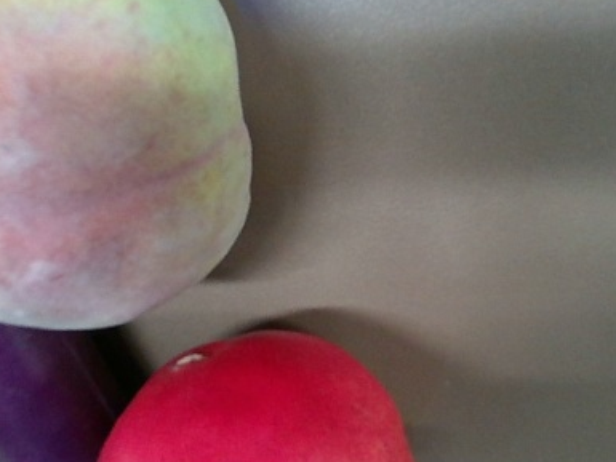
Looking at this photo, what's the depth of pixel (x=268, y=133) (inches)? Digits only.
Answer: 6.0
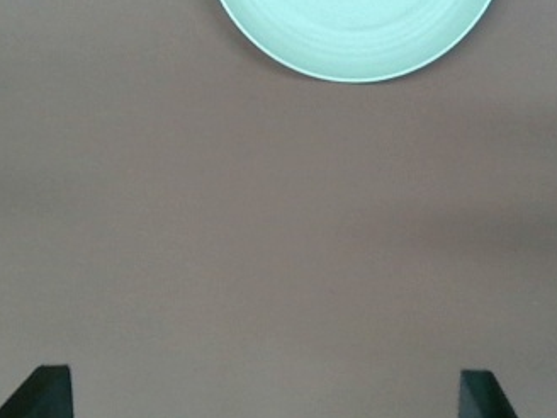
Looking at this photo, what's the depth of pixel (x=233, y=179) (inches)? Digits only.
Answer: 22.0
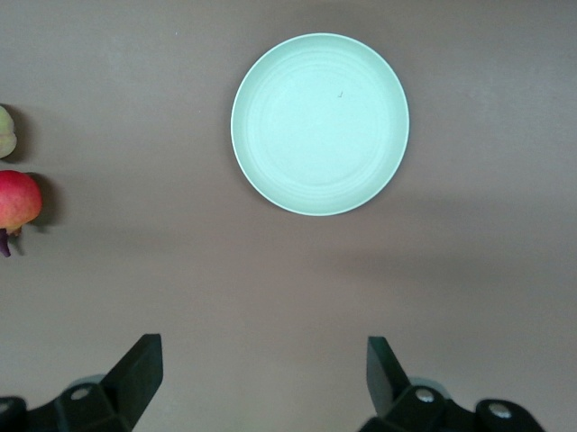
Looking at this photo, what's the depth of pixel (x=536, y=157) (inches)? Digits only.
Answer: 18.3
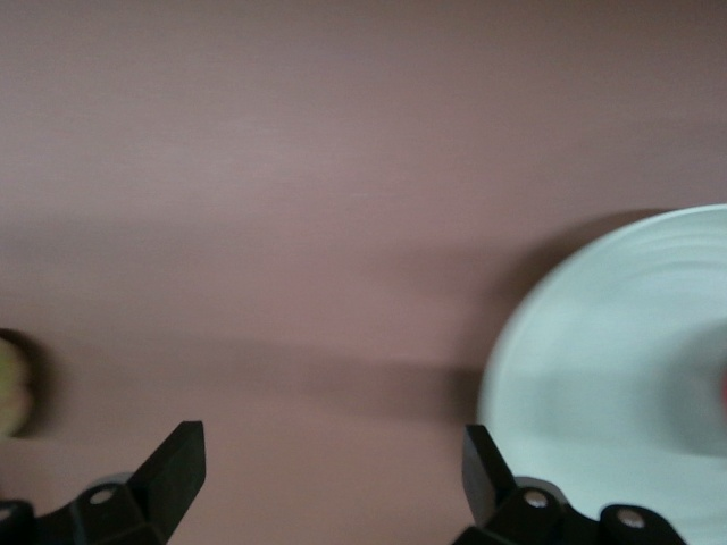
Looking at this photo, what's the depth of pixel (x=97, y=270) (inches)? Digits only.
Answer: 11.2
